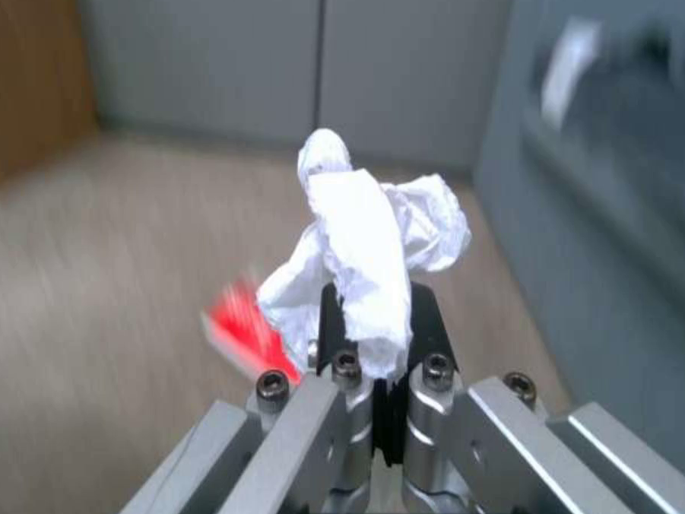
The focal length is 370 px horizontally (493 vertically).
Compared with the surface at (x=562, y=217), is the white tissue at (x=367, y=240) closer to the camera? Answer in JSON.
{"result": true}
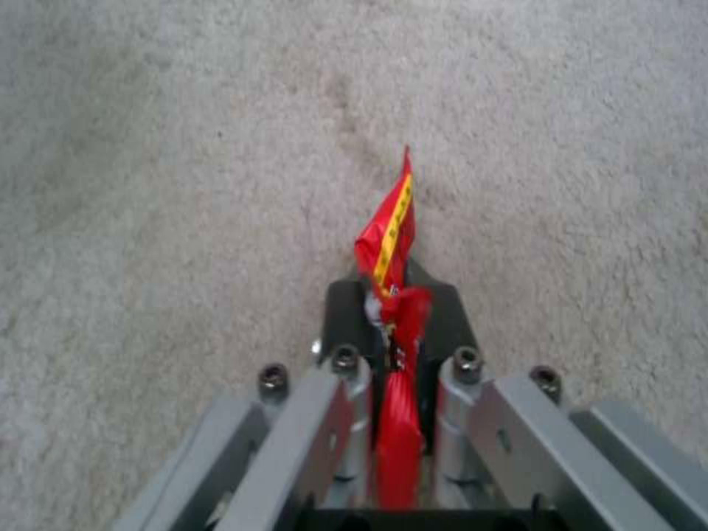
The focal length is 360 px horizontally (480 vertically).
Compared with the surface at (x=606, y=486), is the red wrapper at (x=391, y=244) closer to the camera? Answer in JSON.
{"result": false}
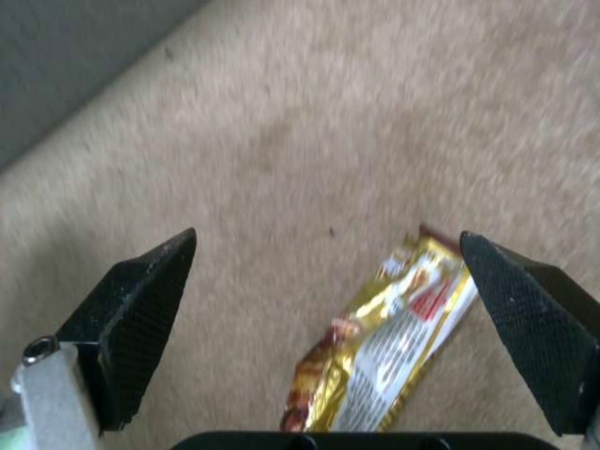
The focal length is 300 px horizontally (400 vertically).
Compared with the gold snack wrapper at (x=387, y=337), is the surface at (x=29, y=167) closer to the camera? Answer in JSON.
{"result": false}
